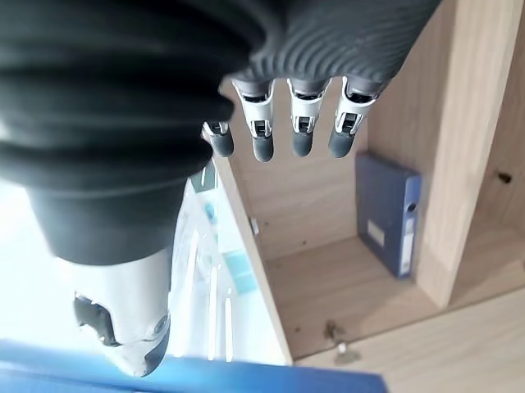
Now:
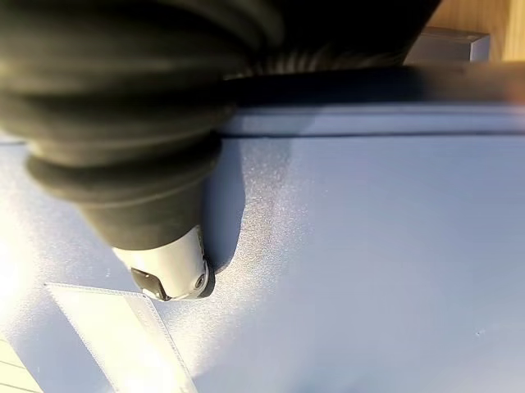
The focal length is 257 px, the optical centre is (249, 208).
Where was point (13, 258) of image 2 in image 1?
out of view
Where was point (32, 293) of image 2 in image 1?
out of view
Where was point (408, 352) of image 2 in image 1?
out of view
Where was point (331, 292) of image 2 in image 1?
out of view
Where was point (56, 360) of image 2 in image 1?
out of view
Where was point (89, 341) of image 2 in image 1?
out of view
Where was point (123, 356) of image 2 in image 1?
out of view
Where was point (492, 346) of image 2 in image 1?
out of view
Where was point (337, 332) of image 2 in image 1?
out of view
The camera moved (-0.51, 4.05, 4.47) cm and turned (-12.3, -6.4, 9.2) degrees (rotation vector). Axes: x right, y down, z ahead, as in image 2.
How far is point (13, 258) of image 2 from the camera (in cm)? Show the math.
Match in image 1: out of view, so can't triangulate
Depth by eye ≈ 10.9 cm
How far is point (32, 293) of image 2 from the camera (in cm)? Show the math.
Match in image 1: out of view, so can't triangulate
Depth by eye ≈ 12.1 cm
